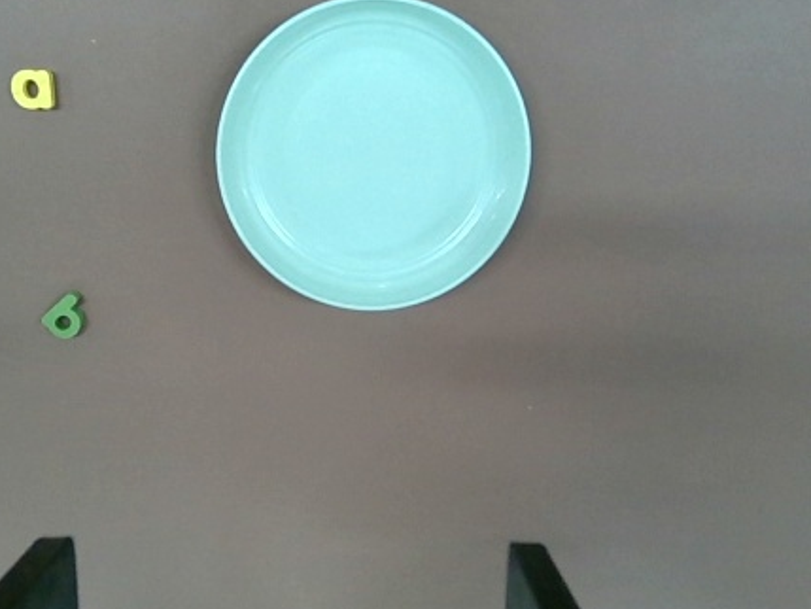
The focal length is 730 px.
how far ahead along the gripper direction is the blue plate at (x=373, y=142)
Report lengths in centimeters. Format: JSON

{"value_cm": 33.0}

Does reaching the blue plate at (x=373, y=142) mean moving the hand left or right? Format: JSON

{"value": "right"}

